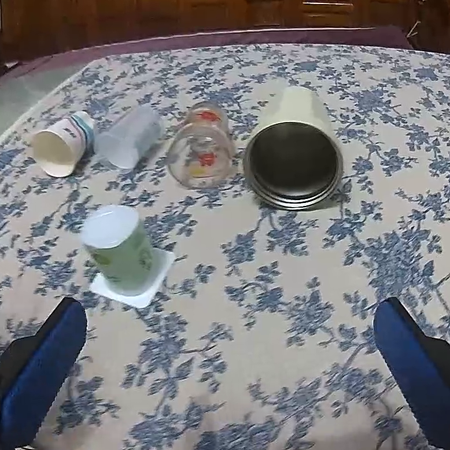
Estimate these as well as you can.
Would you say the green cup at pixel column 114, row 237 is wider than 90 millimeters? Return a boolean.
false
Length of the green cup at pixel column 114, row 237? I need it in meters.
It's about 0.07 meters long.
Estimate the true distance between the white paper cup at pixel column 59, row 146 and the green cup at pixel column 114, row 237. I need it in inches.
Looks like 9 inches.
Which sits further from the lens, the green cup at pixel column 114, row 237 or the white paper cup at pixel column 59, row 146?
Probably the white paper cup.
